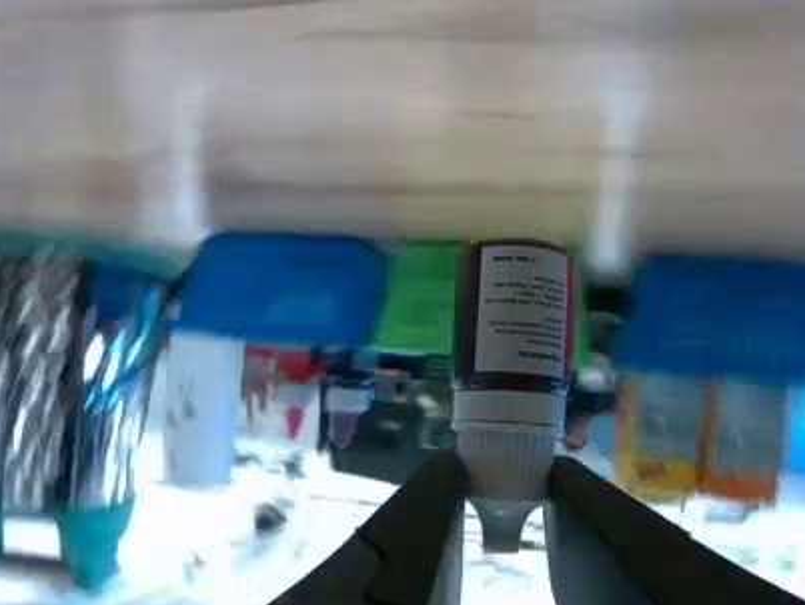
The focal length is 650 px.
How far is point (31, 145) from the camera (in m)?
0.216
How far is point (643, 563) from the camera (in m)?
0.068
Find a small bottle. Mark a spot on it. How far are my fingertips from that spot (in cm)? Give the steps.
Where the fingertips would meet: at (504, 480), depth ≈ 11.0 cm
Small bottle: at (515, 277), depth ≈ 9.9 cm
Ahead = object depth - fingertip depth = 9.9 - 11.0 = -1.1 cm
Right of the fingertips ≈ 0.1 cm
Down from the fingertips ≈ -3.3 cm
Distance = sqrt(ahead^2 + right^2 + down^2) = sqrt((-1.1)^2 + 0.1^2 + (-3.3)^2) = 3.5 cm
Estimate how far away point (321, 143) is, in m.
0.194
